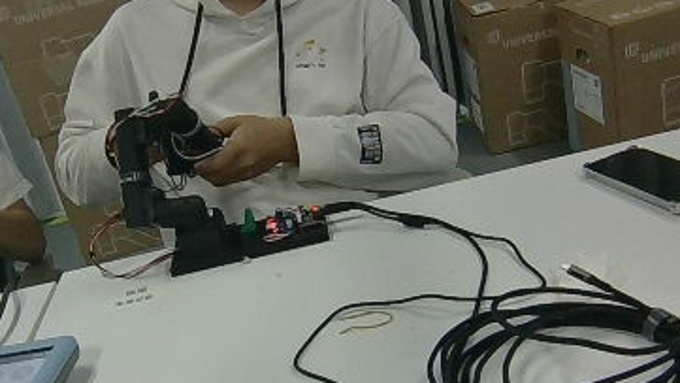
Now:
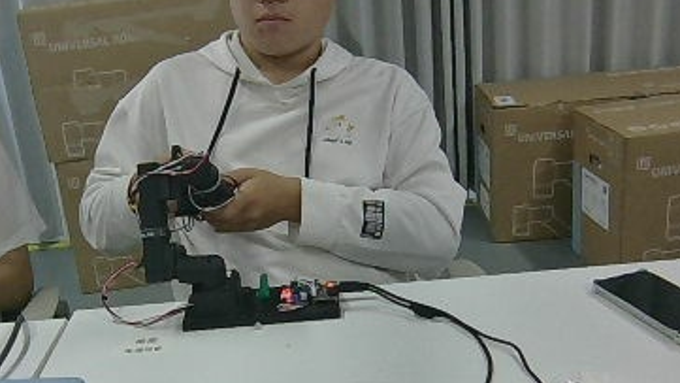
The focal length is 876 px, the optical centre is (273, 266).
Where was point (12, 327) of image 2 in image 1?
[1, 297]
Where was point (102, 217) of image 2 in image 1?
[81, 175]
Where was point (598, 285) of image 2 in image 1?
[588, 169]
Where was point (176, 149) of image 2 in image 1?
[152, 97]
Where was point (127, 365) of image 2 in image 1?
[118, 317]
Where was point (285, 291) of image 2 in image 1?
[270, 222]
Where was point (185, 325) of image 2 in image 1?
[173, 270]
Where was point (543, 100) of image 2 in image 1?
[523, 2]
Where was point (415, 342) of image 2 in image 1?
[406, 252]
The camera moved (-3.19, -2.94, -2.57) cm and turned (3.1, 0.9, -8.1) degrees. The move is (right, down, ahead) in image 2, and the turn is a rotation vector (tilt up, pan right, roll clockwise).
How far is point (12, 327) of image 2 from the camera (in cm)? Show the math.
Same point in image 1: (1, 297)
Lens distortion: small
Without the rotation = (1, 297) rotated by (-3.1, -0.9, 8.1) degrees = (-20, 305)
Shift in x = -20 − 12 = -32 px
Pixels from centre = -20 − 273 = -293 px
Depth = (focal length × move right − pixels from centre × move ahead) ÷ shift = (876 × (-3.19) − (-293) × (-2.57)) ÷ (-32) = (-2794.44 − 753.01) ÷ (-32) = -3547.45 ÷ (-32) = 110.9 cm
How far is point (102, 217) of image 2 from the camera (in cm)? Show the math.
Same point in image 1: (81, 175)
Lens distortion: small
Without the rotation = (81, 175) rotated by (-3.1, -0.9, 8.1) degrees = (79, 195)
Shift in x = 79 − 102 = -23 px
Pixels from centre = 79 − 273 = -194 px
Depth = (focal length × move right − pixels from centre × move ahead) ÷ shift = (876 × (-3.19) − (-194) × (-2.57)) ÷ (-23) = (-2794.44 − 498.58) ÷ (-23) = -3293.02 ÷ (-23) = 143.2 cm
